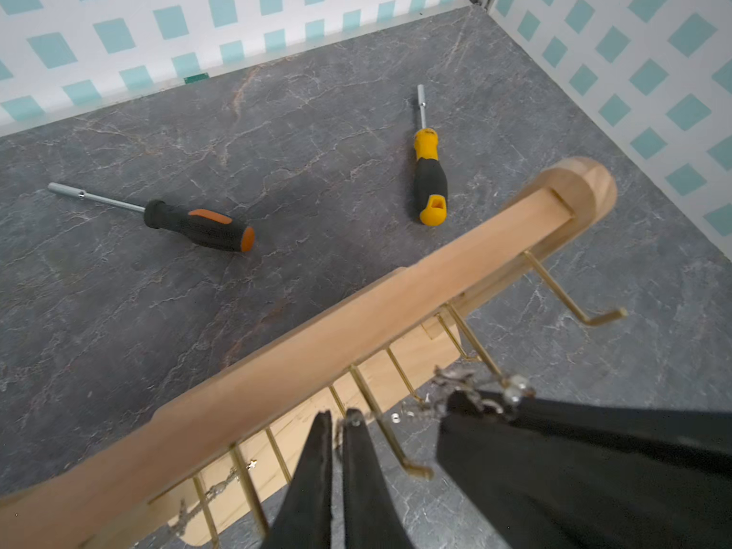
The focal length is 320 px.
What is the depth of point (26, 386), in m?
0.24
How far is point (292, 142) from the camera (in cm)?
36.0
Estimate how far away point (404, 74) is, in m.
0.43
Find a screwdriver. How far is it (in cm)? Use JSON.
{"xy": [203, 225], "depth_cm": 27.5}
